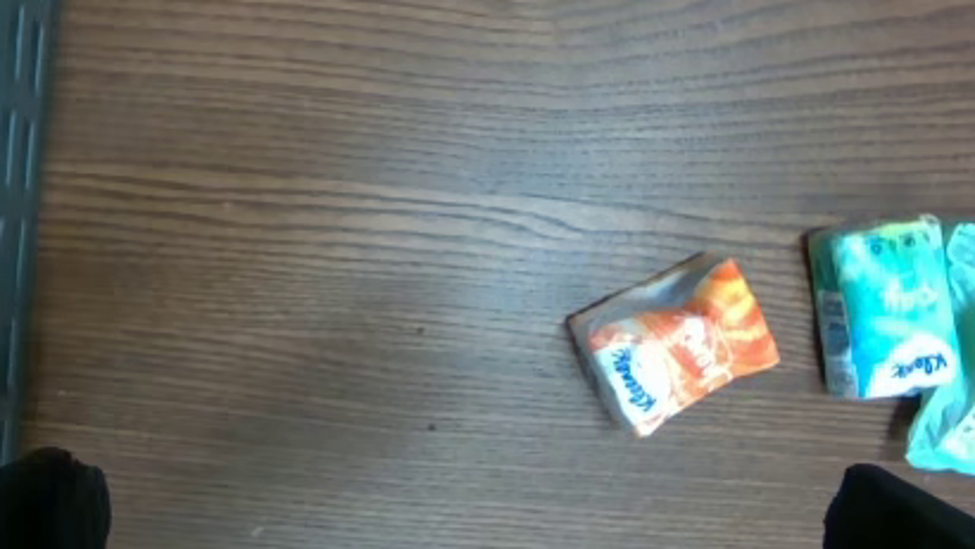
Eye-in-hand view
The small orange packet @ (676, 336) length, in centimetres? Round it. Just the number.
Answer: 8
